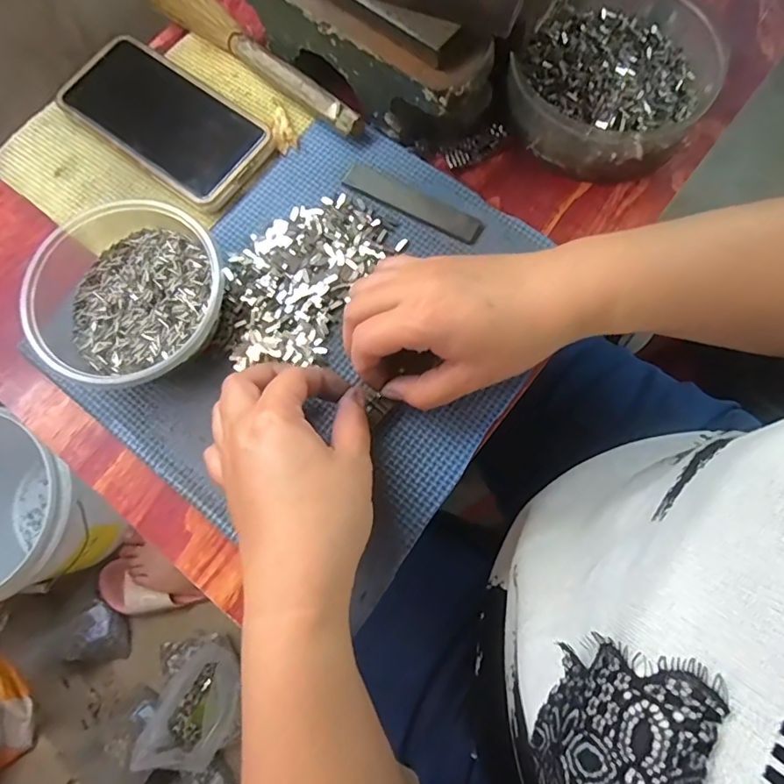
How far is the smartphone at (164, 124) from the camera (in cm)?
36.4
